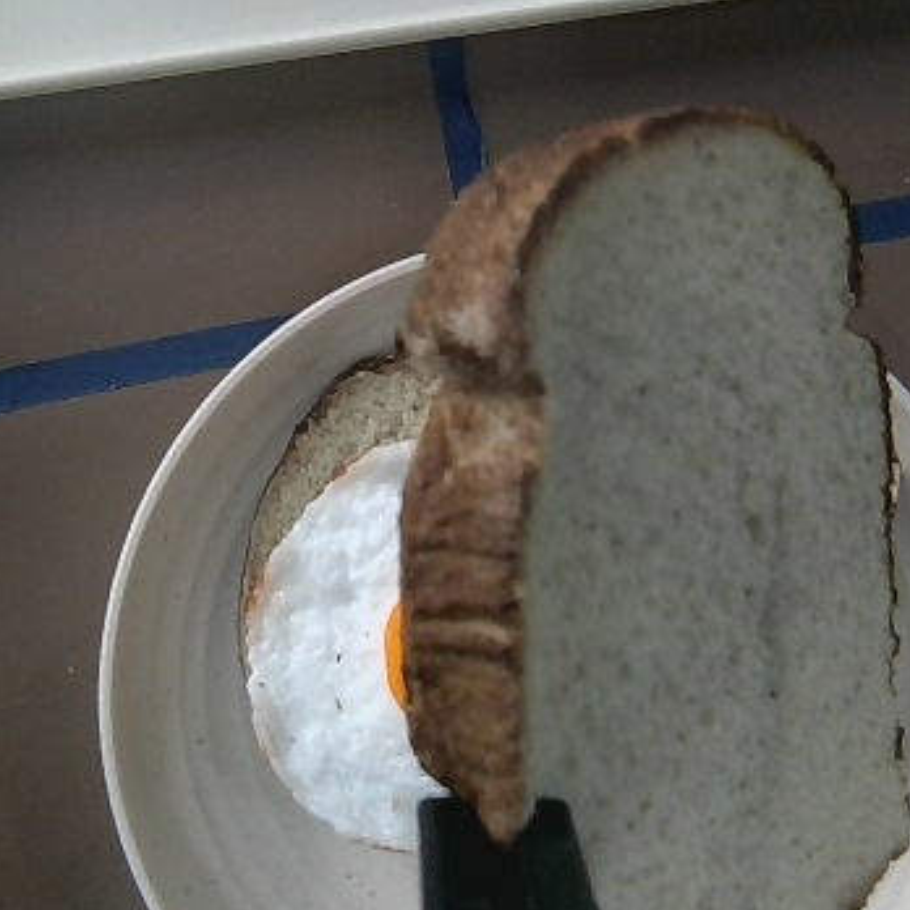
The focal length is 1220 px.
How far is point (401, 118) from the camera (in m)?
0.29
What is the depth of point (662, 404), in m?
0.15
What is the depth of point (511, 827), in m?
0.14
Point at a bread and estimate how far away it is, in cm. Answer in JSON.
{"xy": [689, 618], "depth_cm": 15.8}
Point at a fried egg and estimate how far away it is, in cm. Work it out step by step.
Location: (333, 670)
Opposite edges: (325, 490), (349, 837)
Size in the image = sqrt((349 - 325)**2 + (837 - 490)**2) = 348 px
Physical size ~ 7.4 cm
Distance from the camera = focal length * physical size / size in the image = 1220 * 7.4 / 348 = 25.9 cm
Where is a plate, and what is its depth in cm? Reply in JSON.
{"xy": [150, 696], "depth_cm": 26.4}
